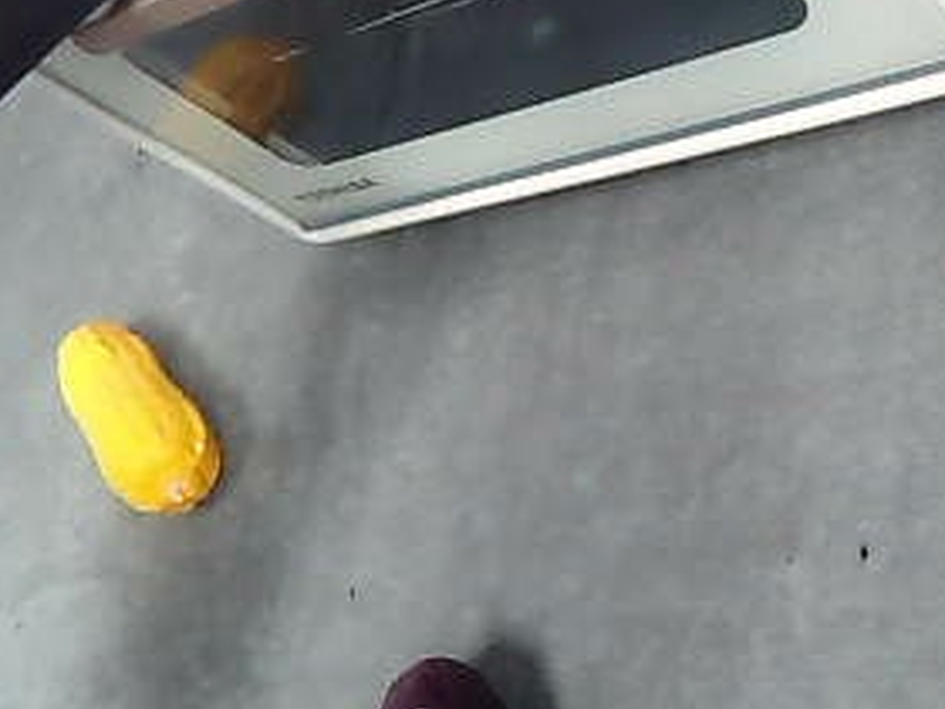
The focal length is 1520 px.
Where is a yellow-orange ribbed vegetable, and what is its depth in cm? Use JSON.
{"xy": [160, 457], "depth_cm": 62.3}
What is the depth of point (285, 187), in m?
0.57
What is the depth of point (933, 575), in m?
0.43
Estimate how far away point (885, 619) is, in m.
0.44
